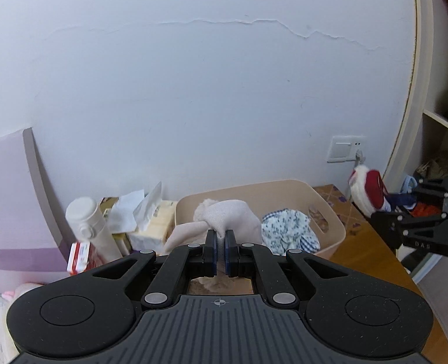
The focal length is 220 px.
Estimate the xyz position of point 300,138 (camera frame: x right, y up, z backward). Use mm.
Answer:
(207, 116, -556)

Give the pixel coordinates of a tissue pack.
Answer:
(151, 225)

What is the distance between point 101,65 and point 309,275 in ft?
1.498

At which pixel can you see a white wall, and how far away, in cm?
(209,102), 44.3 cm

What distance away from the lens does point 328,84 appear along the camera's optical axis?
48.2cm

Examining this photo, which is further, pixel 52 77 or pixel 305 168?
pixel 305 168

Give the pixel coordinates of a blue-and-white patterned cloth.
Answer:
(288, 231)

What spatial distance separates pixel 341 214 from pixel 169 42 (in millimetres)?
616

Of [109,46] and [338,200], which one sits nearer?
[109,46]

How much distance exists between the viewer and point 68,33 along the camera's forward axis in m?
0.264

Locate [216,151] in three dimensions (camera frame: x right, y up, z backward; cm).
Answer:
(-1.9, 7.2, -51.4)

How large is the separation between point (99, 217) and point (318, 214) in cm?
43.5

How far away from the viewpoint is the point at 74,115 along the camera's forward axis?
366 mm

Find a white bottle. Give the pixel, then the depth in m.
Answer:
[89, 225], 0.290 m

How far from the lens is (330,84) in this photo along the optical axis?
483mm

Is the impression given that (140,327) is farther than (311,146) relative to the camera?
No

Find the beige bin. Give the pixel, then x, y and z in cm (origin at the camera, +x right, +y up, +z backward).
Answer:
(331,222), at (22.0, -8.3, -40.1)

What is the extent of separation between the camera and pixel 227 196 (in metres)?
0.461

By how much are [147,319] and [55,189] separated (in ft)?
1.864

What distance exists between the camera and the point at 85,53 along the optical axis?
0.303 m

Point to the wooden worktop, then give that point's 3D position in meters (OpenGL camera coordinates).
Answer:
(363,248), at (0.361, -0.171, -0.458)

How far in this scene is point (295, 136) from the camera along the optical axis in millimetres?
549

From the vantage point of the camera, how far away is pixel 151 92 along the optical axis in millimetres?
395
